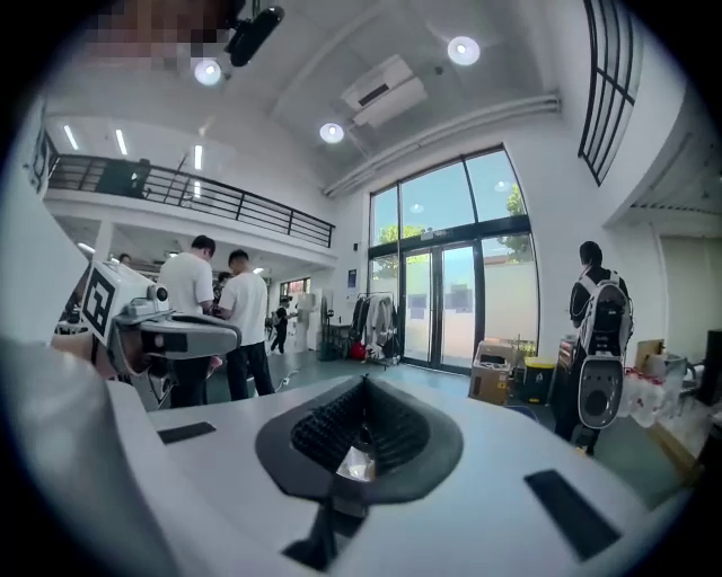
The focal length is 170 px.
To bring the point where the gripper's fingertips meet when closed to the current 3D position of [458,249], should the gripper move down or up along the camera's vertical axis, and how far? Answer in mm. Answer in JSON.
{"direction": "up", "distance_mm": 1024}

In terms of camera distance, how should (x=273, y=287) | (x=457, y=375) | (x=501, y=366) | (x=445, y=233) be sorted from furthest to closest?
(x=273, y=287)
(x=445, y=233)
(x=457, y=375)
(x=501, y=366)

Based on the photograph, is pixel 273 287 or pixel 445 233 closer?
pixel 445 233

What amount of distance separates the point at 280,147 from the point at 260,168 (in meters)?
1.079

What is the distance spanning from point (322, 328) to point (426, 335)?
9.581 ft

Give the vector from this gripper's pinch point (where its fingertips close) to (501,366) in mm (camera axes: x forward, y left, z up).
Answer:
(1833, -1955, -988)

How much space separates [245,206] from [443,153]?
5364 mm

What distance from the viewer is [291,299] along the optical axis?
7.578 m

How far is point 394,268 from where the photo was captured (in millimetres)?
4513

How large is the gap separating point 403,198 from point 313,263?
3.461 m

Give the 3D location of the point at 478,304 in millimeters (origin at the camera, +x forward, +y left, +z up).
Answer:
(3030, -2273, -220)

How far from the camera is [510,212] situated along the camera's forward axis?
2719 mm

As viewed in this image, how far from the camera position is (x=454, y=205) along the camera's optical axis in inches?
140.29

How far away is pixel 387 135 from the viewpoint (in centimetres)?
414.4

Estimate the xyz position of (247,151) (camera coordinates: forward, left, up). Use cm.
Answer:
(352.7, 339.6, 414.4)

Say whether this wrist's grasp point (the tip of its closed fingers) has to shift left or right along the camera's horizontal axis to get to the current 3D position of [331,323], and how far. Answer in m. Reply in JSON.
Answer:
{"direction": "left", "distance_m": 0.976}

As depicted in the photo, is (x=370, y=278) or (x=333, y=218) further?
(x=333, y=218)

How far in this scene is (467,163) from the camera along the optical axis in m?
3.324

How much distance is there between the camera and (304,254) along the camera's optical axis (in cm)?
505.7

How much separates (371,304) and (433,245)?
204.5cm

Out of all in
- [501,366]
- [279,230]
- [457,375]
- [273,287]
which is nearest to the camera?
[501,366]

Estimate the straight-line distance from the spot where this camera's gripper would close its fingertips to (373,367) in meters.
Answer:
4.052

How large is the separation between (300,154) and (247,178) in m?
2.067

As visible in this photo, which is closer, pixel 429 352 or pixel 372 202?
pixel 429 352

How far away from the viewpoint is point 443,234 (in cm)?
361.3

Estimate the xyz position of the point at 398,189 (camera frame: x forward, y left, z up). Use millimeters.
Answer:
(4588, -1023, 3102)

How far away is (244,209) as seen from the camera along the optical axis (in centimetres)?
370.5
